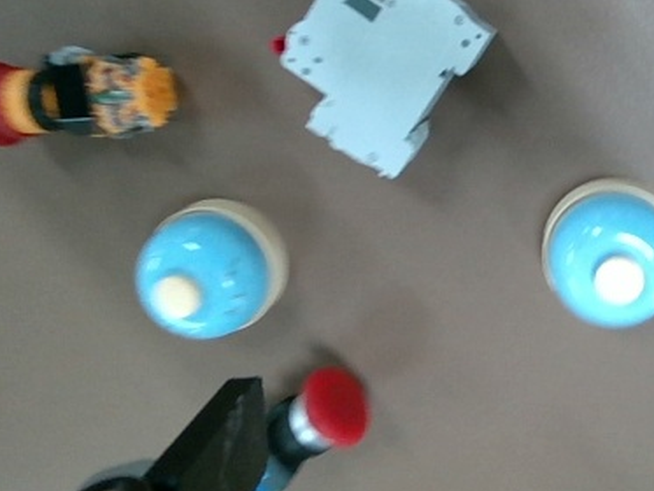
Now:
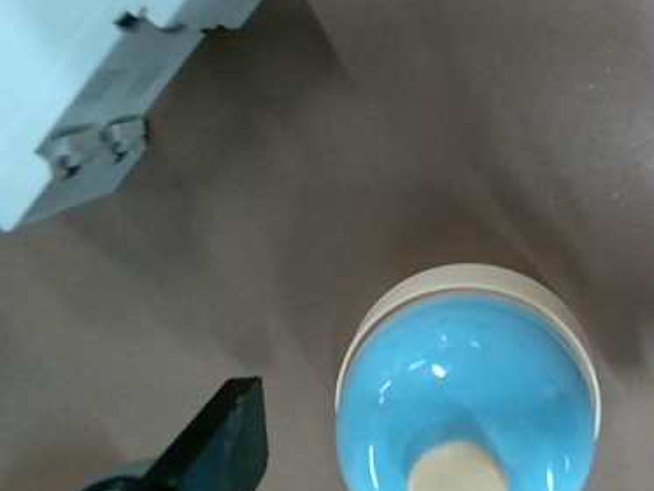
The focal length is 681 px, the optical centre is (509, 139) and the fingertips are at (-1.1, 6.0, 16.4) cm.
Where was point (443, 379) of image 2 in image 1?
[607, 232]
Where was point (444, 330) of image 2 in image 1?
[603, 211]
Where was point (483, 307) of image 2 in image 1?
[621, 200]
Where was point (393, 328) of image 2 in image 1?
[576, 212]
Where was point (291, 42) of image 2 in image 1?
[498, 70]
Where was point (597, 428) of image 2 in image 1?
out of view
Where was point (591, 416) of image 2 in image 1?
out of view
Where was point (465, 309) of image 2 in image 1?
[612, 201]
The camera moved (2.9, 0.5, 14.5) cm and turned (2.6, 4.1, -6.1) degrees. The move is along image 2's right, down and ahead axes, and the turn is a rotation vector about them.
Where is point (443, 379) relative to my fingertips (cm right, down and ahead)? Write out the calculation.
Same point in image 1: (607, 232)
Lens distortion: small
Without the rotation = (607, 232) rotated by (-2.6, -4.1, 6.1) degrees = (546, 270)
Parallax in y = 270 - 379 = -109 px
Pixels from centre = 270 - 139 = 131 px
Depth = (focal length · move down - pixels from centre · move ahead) / parallax = (681 · 0.5 - 131 · 14.5) / (-109) = (340.5 - 1899.5) / (-109) = -1559 / (-109) = 14.3 cm
Right of the camera = (x - centre x) · depth / focal length = (443 - 509) · 14.3 / 681 = -1.4 cm
Down from the camera = (y - centre y) · depth / focal length = (379 - 139) · 14.3 / 681 = 5.0 cm
Offset = (right, down, depth) - fingertips = (-1.4, 5.0, 14.3) - (-1.1, 6.0, 16.4) = (-0.3, -1.0, -2.1) cm
Between the fingers? maybe
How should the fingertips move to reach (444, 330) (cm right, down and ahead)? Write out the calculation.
Same point in image 1: (603, 211)
Lens distortion: small
Without the rotation = (603, 211) rotated by (-2.6, -4.1, 6.1) degrees = (544, 249)
Parallax in x = 544 - 444 = 100 px
Pixels from centre = 544 - 509 = 35 px
Depth = (focal length · move right - pixels from centre · move ahead) / parallax = (681 · 2.9 - 35 · 14.5) / 100 = (1974.9 - 507.5) / 100 = 1467.4 / 100 = 14.7 cm
Right of the camera = (x - centre x) · depth / focal length = (444 - 509) · 14.7 / 681 = -1.4 cm
Down from the camera = (y - centre y) · depth / focal length = (330 - 139) · 14.7 / 681 = 4.1 cm
Offset = (right, down, depth) - fingertips = (-1.4, 4.1, 14.7) - (-1.1, 6.0, 16.4) = (-0.3, -1.9, -1.7) cm
Between the fingers? no
